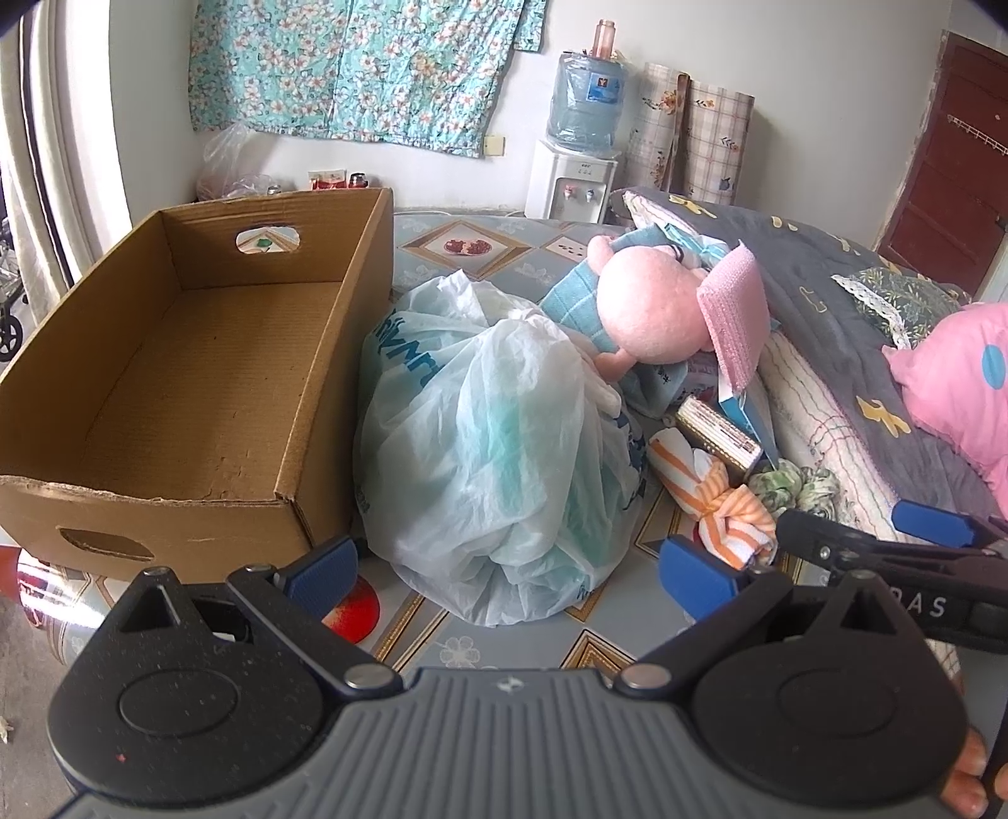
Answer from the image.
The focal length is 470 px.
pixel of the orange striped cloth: (726, 503)
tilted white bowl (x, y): not in frame
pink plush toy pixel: (648, 309)
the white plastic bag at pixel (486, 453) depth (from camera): 232 millimeters
